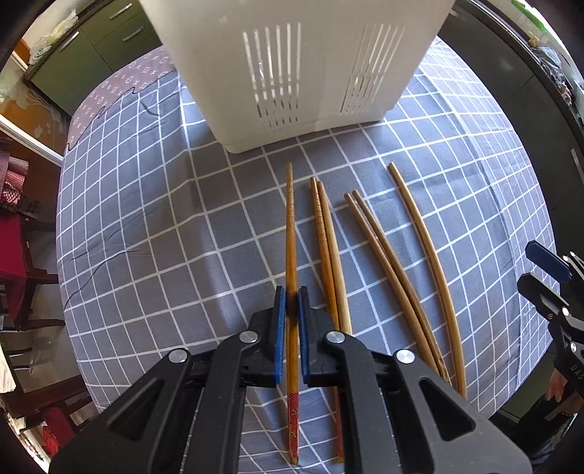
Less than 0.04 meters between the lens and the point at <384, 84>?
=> No
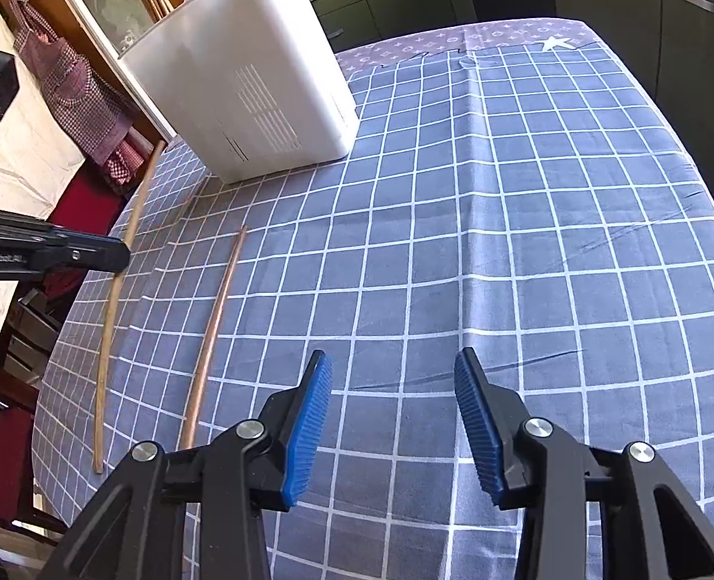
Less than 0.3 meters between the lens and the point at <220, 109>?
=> Yes
